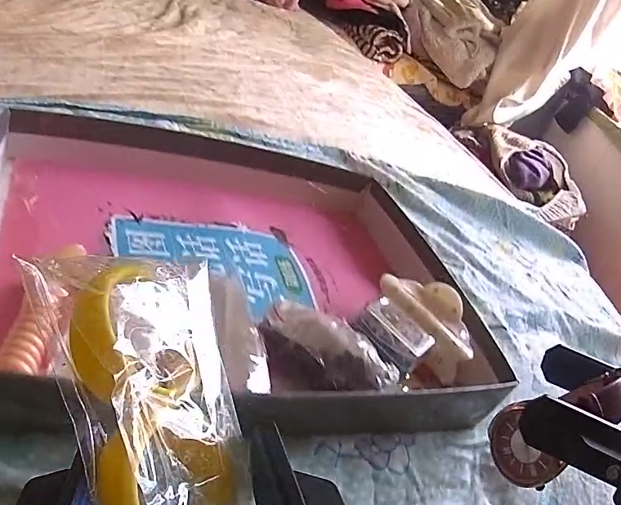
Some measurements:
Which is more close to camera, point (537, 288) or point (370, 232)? Point (370, 232)
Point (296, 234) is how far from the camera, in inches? Approximately 14.6 inches
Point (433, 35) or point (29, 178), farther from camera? Point (433, 35)
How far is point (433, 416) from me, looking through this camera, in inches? Approximately 10.1 inches
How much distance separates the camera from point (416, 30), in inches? Approximately 66.5 inches
